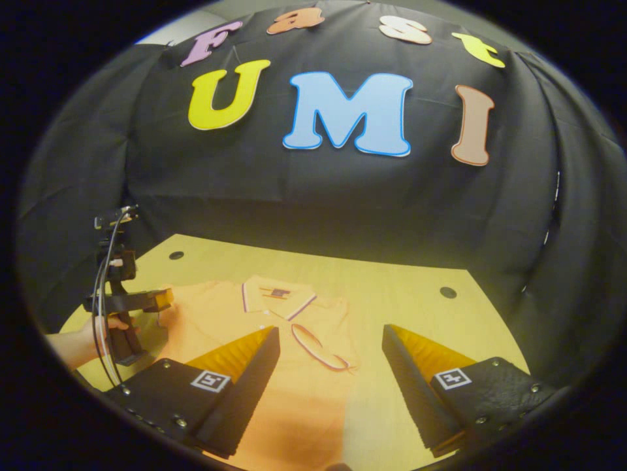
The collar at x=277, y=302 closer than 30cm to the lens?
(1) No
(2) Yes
1

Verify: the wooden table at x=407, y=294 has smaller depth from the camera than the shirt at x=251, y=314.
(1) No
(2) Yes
1

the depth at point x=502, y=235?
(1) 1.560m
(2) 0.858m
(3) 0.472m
3

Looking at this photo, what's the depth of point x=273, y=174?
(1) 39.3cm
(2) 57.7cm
2

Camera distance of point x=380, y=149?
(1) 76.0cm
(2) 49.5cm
2

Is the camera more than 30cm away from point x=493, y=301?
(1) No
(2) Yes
2

